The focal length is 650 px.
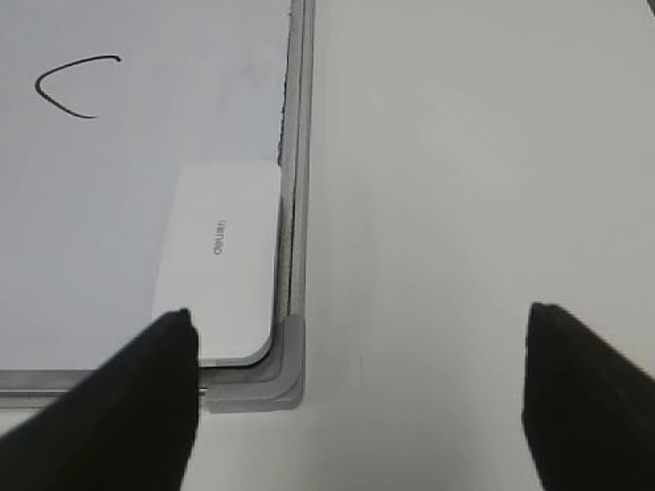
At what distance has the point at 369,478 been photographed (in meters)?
0.324

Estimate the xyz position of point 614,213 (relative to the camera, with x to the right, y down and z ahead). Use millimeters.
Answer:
(187, -21, 414)

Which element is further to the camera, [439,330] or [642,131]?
[642,131]

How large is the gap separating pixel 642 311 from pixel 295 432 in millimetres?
210

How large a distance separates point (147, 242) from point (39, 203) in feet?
0.249

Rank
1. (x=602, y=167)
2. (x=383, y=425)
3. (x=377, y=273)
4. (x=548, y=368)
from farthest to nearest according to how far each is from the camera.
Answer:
(x=602, y=167), (x=377, y=273), (x=383, y=425), (x=548, y=368)

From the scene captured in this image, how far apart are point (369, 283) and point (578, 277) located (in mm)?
127

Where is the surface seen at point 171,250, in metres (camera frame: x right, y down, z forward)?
(-0.083, 0.003, 0.355)

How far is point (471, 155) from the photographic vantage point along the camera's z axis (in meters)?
0.445

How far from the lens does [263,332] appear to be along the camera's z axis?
32.9 cm

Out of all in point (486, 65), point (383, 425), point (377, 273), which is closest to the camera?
point (383, 425)

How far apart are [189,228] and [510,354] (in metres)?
0.191

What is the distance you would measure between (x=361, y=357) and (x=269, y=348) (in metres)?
0.054

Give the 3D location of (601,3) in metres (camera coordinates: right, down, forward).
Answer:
(0.237, -0.209, 0.544)

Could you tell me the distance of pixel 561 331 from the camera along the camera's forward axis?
0.344 ft

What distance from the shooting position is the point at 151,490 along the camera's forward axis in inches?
3.91

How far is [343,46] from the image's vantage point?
0.513 meters

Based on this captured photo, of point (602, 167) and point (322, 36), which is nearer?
point (602, 167)

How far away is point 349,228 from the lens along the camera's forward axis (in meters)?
0.411

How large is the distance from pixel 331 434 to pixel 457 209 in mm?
166

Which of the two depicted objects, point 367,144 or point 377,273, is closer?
point 377,273

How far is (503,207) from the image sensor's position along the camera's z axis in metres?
0.419

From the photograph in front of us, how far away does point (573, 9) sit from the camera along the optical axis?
539 mm
